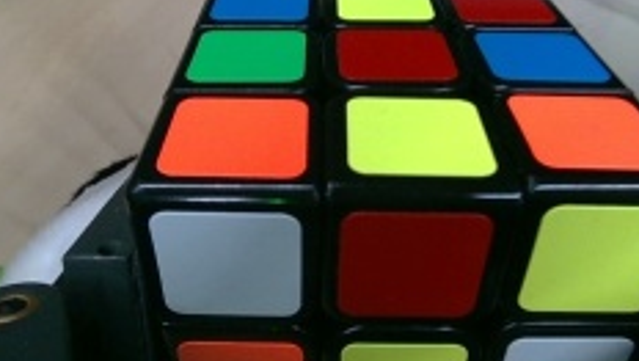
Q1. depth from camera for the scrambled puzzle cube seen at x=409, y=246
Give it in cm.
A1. 6.0 centimeters, roughly.

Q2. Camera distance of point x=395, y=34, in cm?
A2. The camera is 7.7 centimeters from point x=395, y=34.

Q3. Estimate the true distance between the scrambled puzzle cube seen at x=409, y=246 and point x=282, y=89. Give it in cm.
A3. I get 2.3 centimeters.

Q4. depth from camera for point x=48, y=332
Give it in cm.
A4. Depth: 6.5 centimeters.

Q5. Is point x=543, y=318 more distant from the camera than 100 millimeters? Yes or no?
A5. no

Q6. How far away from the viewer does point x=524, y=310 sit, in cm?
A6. About 6.5 centimeters from the camera.

